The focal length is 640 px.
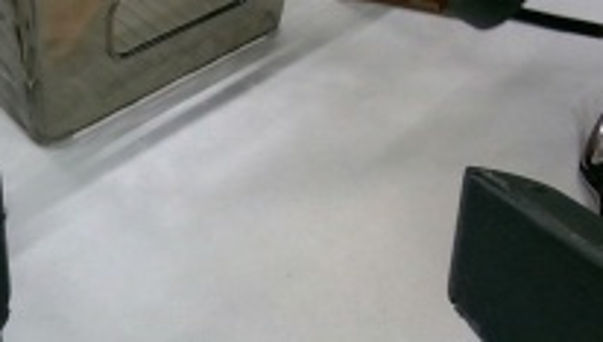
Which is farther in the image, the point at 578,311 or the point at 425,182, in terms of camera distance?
the point at 425,182

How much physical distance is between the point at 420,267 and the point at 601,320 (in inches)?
6.90

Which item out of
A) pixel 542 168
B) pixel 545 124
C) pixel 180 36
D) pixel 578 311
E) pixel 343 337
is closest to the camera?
pixel 578 311

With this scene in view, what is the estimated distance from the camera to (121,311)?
0.210 m

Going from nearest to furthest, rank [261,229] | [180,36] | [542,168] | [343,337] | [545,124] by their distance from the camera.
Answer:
1. [343,337]
2. [261,229]
3. [180,36]
4. [542,168]
5. [545,124]

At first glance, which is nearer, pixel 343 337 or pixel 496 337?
pixel 496 337

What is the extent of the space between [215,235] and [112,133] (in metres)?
0.068

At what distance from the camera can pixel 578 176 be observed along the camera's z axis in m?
0.304

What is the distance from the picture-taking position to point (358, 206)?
0.872 feet

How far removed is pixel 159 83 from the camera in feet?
0.929

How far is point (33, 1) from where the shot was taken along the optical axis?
0.657 ft

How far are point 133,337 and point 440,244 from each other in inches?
4.89

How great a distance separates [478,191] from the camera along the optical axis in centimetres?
9.5

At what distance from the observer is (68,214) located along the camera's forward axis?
23.2 cm

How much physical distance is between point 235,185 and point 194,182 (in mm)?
17

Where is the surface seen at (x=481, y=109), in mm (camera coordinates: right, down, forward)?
(84, -30, 324)

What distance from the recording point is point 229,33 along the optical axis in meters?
0.303

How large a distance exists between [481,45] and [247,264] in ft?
0.661

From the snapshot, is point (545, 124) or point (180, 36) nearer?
point (180, 36)

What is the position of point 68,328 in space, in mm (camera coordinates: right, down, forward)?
(-77, 53, 201)

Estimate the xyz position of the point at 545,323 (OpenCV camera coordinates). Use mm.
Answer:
(29, 19, 85)

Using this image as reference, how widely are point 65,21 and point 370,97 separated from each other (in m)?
0.153

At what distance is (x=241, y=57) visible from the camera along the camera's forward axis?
0.319 metres
